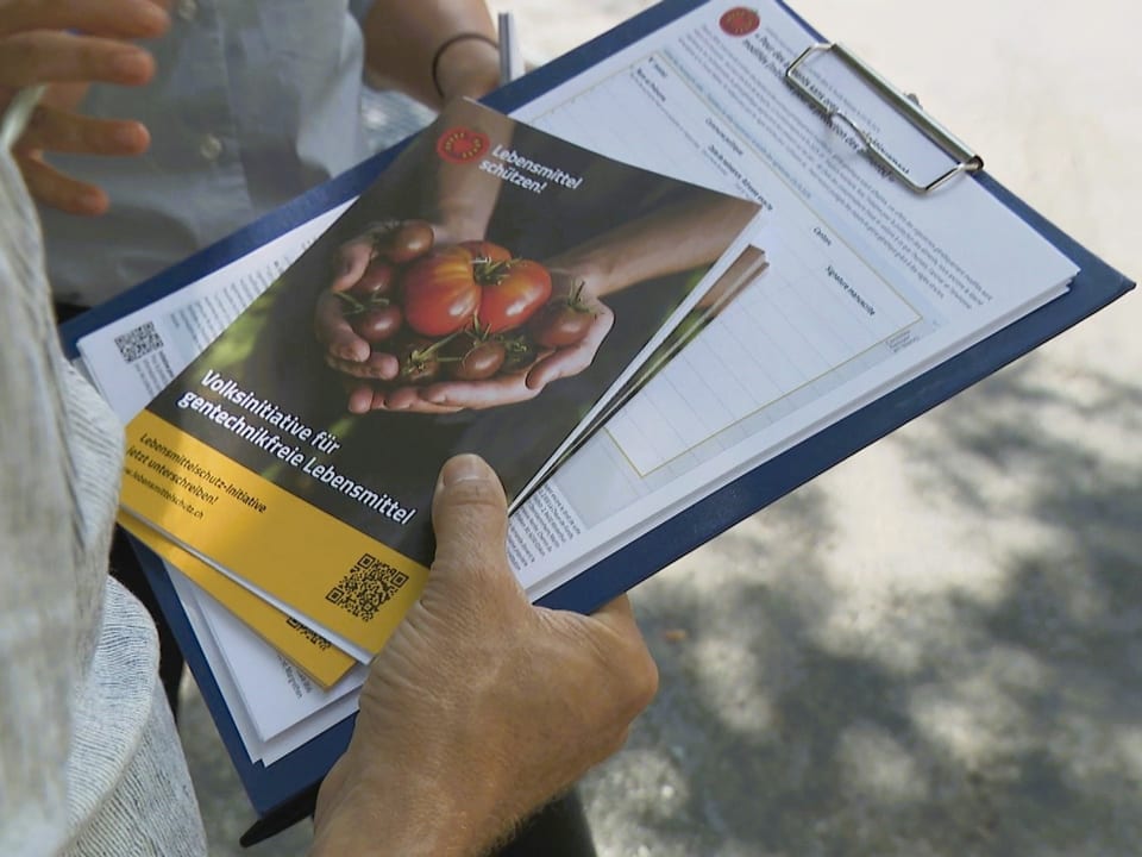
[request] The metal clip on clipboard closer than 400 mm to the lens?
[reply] No
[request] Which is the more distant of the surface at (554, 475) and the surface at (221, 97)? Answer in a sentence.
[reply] Between the surface at (554, 475) and the surface at (221, 97), the object deeper in the scene is the surface at (221, 97).
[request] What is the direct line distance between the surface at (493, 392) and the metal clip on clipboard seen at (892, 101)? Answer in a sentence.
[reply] The real-world distance between the surface at (493, 392) and the metal clip on clipboard seen at (892, 101) is approximately 256 mm.
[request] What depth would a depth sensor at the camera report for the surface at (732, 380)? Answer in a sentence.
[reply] Measured from the camera, the surface at (732, 380) is 786 mm away.
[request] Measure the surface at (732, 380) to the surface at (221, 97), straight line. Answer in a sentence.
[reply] Between the surface at (732, 380) and the surface at (221, 97), the distance is 330 mm.
